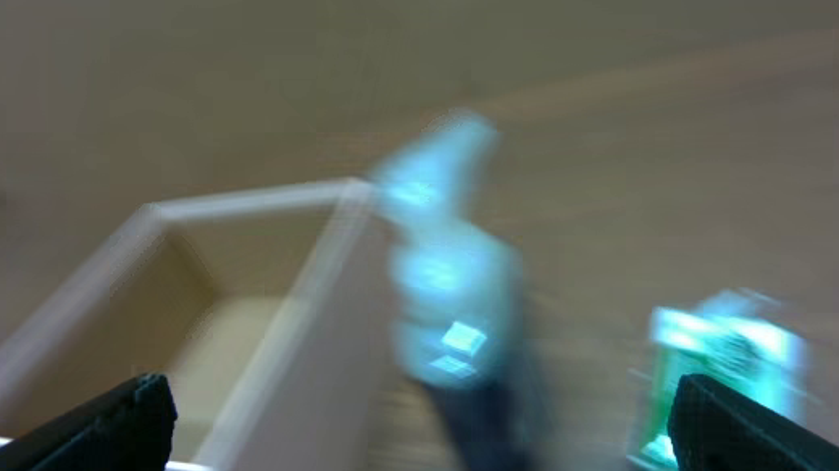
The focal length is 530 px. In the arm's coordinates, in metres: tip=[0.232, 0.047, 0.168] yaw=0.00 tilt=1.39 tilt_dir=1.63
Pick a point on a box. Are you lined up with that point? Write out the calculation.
Box: at (231, 295)
Where the gripper would land if it went straight down: below the image
Offset right in the image ≈ -0.226 m
Offset up in the image ≈ 0.271 m
Image right, in the arm's axes = (cos(yaw), sin(yaw)) = (cos(0.00), sin(0.00)) = (1.000, 0.000)
Image up, in the arm's axes = (-sin(yaw), cos(yaw)) = (0.000, 1.000)
Move = offset right × image right + offset up × image up = -0.226 × (1.000, 0.000) + 0.271 × (0.000, 1.000) = (-0.226, 0.271) m
Target = tip + move = (0.232, 0.047) + (-0.226, 0.271) = (0.006, 0.318) m
Distance to move = √((-0.226)² + 0.271²) = 0.353 m
Lined up (within 0.02 m)? 0.353 ≥ 0.02, so no
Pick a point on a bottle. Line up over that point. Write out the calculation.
Bottle: at (460, 350)
Where the gripper would land if it went straight down: below the image
Offset right in the image ≈ -0.008 m
Offset up in the image ≈ 0.080 m
Image right, in the arm's axes = (cos(yaw), sin(yaw)) = (cos(0.00), sin(0.00)) = (1.000, 0.000)
Image up, in the arm's axes = (-sin(yaw), cos(yaw)) = (0.000, 1.000)
Move = offset right × image right + offset up × image up = -0.008 × (1.000, 0.000) + 0.080 × (0.000, 1.000) = (-0.008, 0.080) m
Target = tip + move = (0.232, 0.047) + (-0.008, 0.080) = (0.224, 0.127) m
Distance to move = √((-0.008)² + 0.080²) = 0.080 m
Lined up already (within 0.02 m)? 0.080 ≥ 0.02, so no
